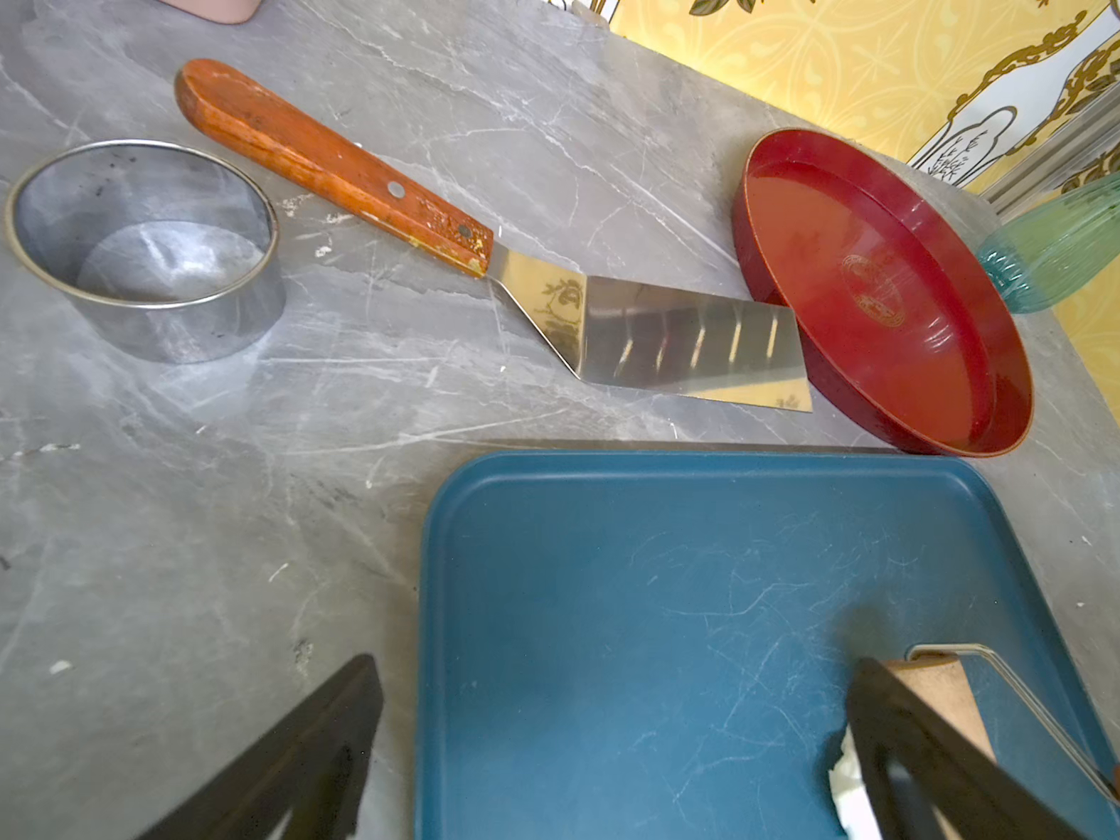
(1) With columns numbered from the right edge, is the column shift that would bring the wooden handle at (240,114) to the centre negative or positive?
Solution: Negative
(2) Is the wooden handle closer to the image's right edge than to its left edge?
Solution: No
